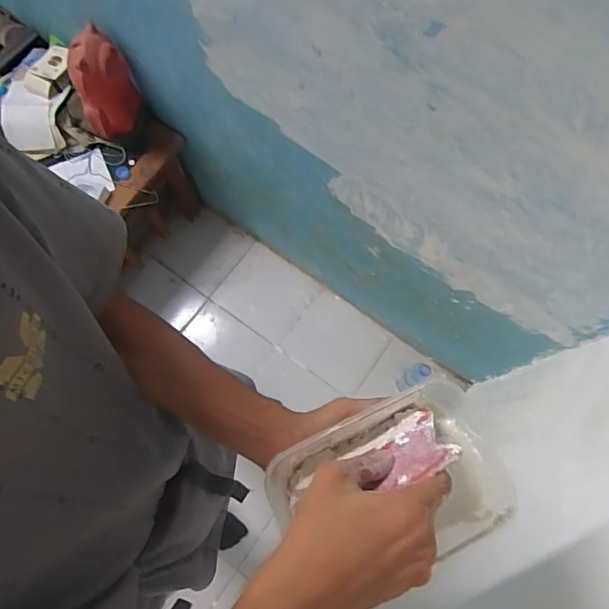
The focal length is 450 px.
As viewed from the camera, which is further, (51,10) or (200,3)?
(51,10)

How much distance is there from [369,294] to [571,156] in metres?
0.91

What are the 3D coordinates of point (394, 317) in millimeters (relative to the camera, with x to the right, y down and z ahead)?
(300, 43, 1501)

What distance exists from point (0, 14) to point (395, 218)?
1.27 metres

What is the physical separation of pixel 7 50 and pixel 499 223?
1.48 metres

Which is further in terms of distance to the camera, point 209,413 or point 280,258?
point 280,258

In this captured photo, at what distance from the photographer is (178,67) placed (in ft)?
3.42

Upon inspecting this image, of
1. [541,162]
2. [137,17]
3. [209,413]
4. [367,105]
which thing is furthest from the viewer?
[137,17]

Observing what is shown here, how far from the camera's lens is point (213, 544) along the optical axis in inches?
25.05

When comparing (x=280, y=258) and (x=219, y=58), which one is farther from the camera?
(x=280, y=258)

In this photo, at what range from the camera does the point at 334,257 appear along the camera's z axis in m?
1.42

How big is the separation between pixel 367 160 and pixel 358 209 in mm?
183

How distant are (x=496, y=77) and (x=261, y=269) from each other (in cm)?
116.3

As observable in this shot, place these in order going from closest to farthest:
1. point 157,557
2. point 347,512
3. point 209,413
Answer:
point 347,512 < point 209,413 < point 157,557

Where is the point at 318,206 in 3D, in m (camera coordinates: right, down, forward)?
(0.036, -0.253, 1.173)

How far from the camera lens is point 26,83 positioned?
1255 millimetres

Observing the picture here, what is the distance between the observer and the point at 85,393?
1.184ft

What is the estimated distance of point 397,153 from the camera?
80.2 cm

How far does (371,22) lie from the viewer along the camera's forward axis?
0.62 meters

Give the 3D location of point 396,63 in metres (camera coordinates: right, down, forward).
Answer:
(0.132, -0.346, 0.651)

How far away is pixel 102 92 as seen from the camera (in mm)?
1094

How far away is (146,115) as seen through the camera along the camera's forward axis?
124.3 cm

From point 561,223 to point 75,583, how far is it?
750 millimetres
